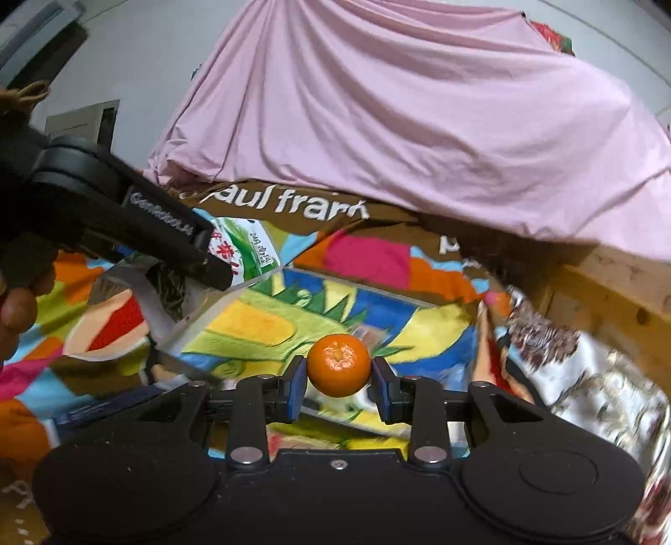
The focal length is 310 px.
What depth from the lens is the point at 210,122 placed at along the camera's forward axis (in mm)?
774

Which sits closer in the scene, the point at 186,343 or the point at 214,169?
the point at 186,343

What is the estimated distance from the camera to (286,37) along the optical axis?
2.476 feet

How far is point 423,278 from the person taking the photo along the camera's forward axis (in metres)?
0.512

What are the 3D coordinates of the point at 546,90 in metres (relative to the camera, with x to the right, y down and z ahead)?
(0.438, -0.421, 0.451)

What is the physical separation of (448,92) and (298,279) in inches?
20.72

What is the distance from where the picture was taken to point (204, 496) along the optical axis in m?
0.041

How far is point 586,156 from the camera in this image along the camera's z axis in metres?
0.442

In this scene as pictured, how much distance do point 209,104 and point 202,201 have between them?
43.5 cm

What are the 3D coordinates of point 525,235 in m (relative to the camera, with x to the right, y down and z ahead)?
(0.368, -0.107, 0.535)

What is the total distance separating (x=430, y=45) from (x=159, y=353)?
0.824m

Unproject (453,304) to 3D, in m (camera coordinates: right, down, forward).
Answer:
(0.171, 0.022, 0.447)

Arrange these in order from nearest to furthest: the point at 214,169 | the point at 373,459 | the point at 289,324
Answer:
the point at 373,459 < the point at 289,324 < the point at 214,169

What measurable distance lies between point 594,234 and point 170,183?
1027 millimetres

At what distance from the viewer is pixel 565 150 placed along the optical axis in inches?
18.06

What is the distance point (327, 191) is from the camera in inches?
26.23

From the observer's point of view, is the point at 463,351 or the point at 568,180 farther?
the point at 568,180

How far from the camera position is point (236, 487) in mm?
46

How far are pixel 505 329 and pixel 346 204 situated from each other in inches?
14.86

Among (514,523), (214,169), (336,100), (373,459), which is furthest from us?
(214,169)

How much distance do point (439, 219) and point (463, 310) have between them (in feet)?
0.976

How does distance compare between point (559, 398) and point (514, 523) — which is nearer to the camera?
point (514, 523)

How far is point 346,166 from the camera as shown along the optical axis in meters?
0.674
